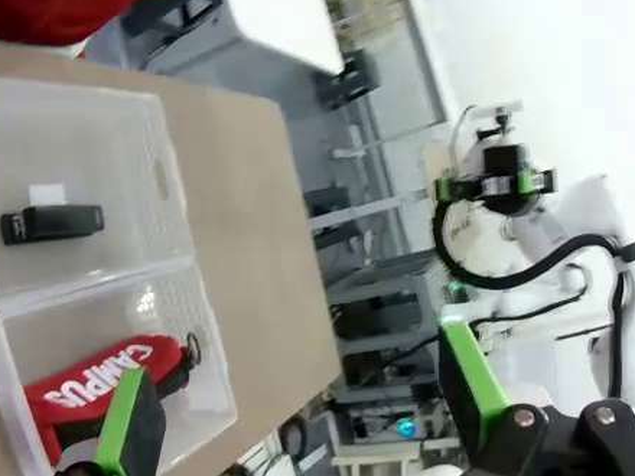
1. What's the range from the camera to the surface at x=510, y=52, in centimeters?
~354.1cm
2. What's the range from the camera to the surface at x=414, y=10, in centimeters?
~322.8cm
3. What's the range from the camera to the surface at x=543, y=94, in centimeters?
~348.0cm
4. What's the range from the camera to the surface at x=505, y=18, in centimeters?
~350.5cm
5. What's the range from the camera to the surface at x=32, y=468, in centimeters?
~41.1cm
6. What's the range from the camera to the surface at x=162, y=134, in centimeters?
~62.8cm
